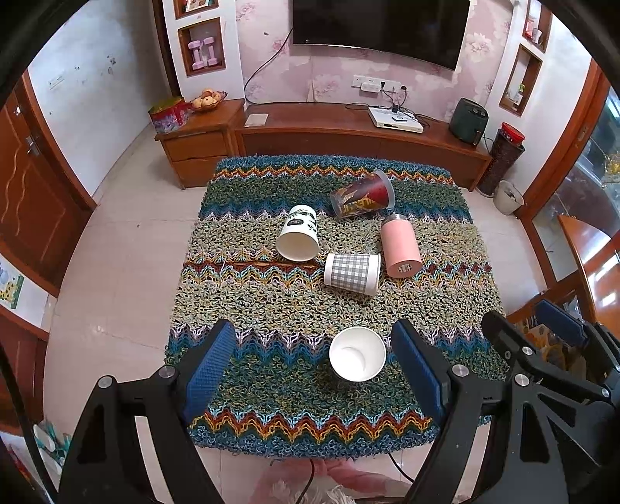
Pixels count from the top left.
Query: depth of the spot at column 377, row 239
Result: 0.460 m
Query: In terms of distance from the camera, does the spot at column 452, row 394 exceed the spot at column 302, row 409?
Result: nope
Query: If I'm looking through this camera, how far away is the spot at column 357, row 66?
Result: 1.151 m
Query: Can you measure the spot at column 363, row 385 to the spot at column 377, row 239?
Result: 0.275 m
Query: State how much farther from the camera the spot at column 429, row 139 is than the spot at column 363, row 385.
Result: 0.907 m
